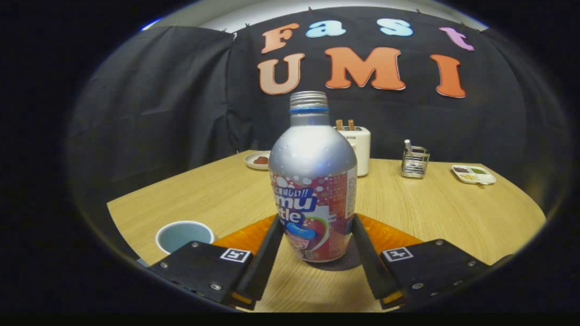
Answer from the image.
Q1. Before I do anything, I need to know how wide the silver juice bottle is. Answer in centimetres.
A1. 5.8 centimetres

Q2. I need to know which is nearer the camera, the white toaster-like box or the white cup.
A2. The white cup

